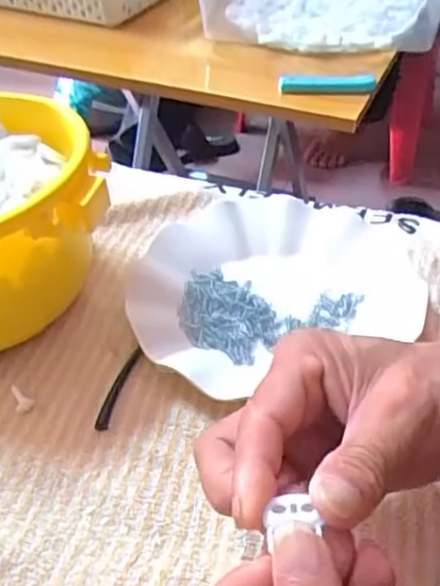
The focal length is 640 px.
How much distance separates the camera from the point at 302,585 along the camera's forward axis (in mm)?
196

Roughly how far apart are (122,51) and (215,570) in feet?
2.036

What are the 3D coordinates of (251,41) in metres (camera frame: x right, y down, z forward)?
(0.037, -0.291, 0.748)

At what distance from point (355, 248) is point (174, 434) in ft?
0.628

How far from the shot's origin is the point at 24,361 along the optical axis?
0.389 meters

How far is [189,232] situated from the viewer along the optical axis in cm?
45.0

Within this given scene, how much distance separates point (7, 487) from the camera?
12.92 inches

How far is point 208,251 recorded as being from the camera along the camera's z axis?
1.481ft

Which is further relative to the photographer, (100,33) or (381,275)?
(100,33)

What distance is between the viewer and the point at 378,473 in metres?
0.227

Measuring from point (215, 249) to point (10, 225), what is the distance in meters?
0.162

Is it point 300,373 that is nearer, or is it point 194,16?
point 300,373

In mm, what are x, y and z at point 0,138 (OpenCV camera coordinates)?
(-142, -100, 424)

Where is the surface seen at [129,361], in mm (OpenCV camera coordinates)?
(-54, 41, 386)

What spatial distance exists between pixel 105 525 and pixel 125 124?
1.039 metres

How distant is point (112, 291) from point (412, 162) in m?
1.157

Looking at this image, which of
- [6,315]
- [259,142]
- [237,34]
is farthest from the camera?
[259,142]

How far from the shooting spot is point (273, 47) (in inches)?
28.72

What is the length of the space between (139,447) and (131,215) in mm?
209

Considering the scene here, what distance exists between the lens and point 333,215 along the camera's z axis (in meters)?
0.468

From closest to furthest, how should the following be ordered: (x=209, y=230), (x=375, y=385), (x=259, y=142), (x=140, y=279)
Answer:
(x=375, y=385) < (x=140, y=279) < (x=209, y=230) < (x=259, y=142)

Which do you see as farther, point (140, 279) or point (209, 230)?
point (209, 230)

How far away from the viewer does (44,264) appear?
1.168 feet
